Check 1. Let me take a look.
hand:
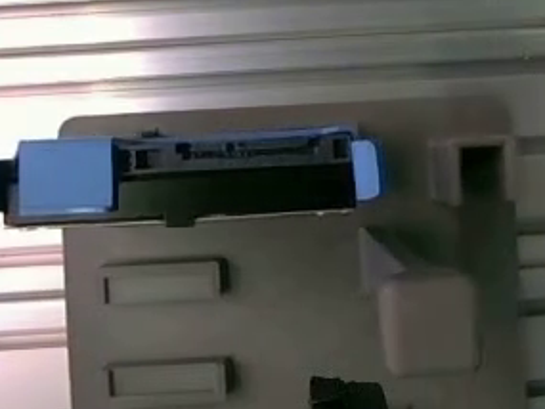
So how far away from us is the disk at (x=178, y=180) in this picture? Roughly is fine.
22 cm.
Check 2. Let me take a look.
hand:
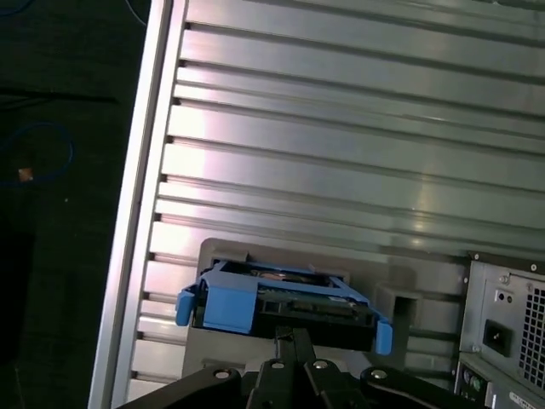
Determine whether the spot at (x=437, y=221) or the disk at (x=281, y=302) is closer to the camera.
The disk at (x=281, y=302).
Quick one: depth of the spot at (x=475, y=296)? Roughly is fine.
33 cm.
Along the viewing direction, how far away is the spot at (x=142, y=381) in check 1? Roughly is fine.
36 cm.
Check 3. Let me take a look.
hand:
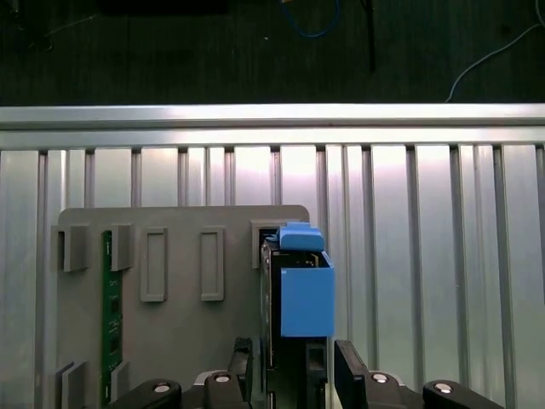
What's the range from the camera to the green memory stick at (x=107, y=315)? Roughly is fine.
25 cm.
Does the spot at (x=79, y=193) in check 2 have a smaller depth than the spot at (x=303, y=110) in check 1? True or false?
False.
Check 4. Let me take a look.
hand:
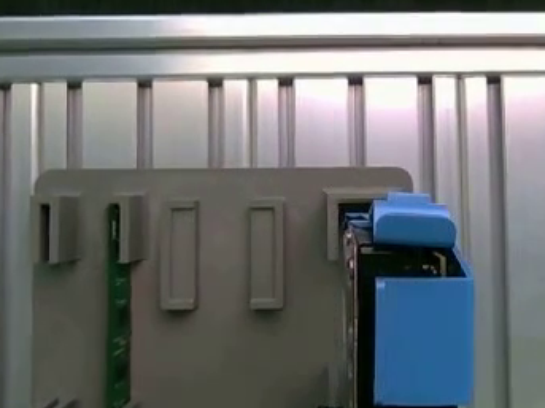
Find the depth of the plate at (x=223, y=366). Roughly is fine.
35 cm.
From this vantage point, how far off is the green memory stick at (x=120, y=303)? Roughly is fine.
34 cm.
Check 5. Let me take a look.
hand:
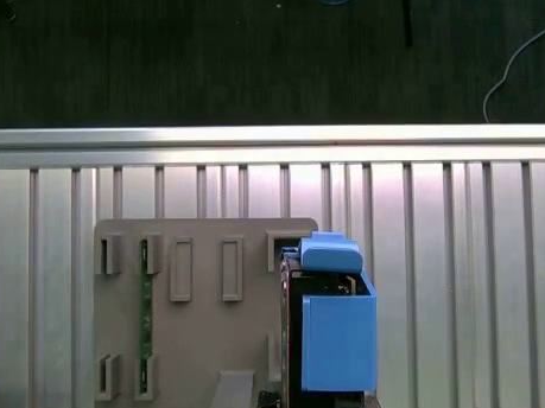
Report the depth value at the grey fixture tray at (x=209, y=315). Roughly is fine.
43 cm.
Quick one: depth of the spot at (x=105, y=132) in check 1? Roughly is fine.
36 cm.
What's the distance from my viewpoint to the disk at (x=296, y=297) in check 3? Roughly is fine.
12 cm.
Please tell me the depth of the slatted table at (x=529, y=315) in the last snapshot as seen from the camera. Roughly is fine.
44 cm.
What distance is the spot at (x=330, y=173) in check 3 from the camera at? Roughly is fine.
29 cm.
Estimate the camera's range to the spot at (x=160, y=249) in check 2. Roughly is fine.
34 cm.
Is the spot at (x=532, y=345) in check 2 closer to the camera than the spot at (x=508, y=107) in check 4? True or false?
True.
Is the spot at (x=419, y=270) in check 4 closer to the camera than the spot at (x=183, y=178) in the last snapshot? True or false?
True.
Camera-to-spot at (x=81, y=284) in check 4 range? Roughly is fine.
36 cm.
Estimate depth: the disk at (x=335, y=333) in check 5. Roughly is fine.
12 cm.
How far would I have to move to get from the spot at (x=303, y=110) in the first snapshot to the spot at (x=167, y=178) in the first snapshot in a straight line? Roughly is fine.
16 cm.
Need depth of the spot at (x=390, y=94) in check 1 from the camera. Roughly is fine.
37 cm.
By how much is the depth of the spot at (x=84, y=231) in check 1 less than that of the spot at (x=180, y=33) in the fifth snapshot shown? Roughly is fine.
92 cm.
